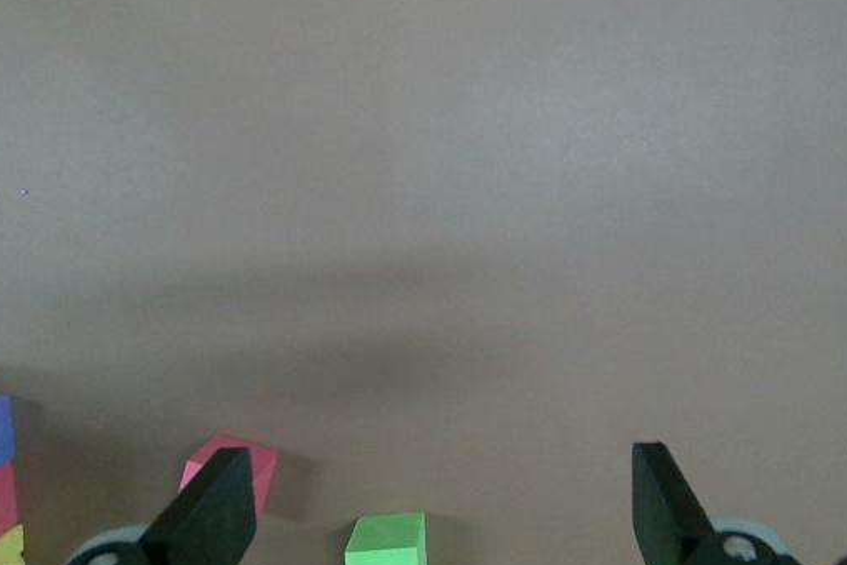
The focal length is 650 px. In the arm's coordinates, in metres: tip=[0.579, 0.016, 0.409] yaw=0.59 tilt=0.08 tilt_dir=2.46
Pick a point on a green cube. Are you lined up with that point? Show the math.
Green cube: pixel (385, 555)
Spot straight below the gripper: (482, 265)
Error right in the picture ≈ -0.081 m
Error up in the picture ≈ -0.231 m
Picture right, in the arm's axes = (cos(yaw), sin(yaw)) = (cos(0.59), sin(0.59)) = (0.831, 0.556)
Picture up, in the arm's axes = (-sin(yaw), cos(yaw)) = (-0.556, 0.831)
Move = error right × picture right + error up × picture up = -0.081 × (0.831, 0.556) + (-0.231) × (-0.556, 0.831) = (0.061, -0.237) m
New position = tip + move = (0.579, 0.016) + (0.061, -0.237) = (0.640, -0.221) m
Distance to move = √(0.061² + (-0.237)²) = 0.245 m
Lined up (within 0.02 m)? 0.245 ≥ 0.02, so no
